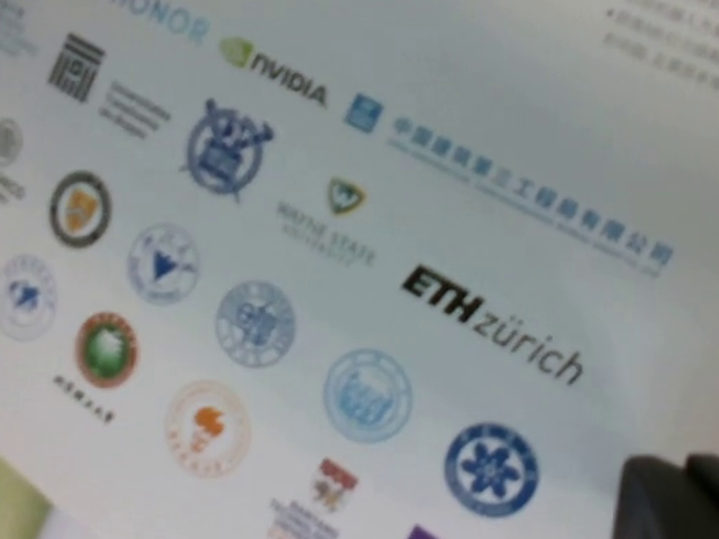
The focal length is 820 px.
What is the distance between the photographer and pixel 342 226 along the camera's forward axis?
0.519 feet

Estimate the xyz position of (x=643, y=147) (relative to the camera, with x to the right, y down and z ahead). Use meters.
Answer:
(0.048, -0.021, 0.143)

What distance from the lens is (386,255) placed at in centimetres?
15.5

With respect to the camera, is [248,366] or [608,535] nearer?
[608,535]

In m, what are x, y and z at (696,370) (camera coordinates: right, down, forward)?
(0.055, 0.017, 0.136)

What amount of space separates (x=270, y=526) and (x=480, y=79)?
9.3 cm

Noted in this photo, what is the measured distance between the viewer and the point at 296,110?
6.46 inches

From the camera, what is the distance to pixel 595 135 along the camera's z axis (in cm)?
14.6

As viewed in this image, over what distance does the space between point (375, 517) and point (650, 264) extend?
0.066 m

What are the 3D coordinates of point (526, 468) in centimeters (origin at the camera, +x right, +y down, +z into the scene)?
(2.9, 3.5, 14.3)

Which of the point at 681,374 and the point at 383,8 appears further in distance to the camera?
the point at 383,8

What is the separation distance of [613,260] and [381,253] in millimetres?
41

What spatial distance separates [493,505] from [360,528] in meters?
0.025

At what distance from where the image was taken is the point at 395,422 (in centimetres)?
15.1

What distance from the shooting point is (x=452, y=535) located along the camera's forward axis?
146 millimetres

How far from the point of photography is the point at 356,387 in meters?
0.154

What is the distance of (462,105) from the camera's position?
154 millimetres

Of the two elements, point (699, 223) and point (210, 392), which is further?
point (210, 392)

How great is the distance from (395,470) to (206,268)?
55 millimetres

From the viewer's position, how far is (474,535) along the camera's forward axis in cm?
14.5
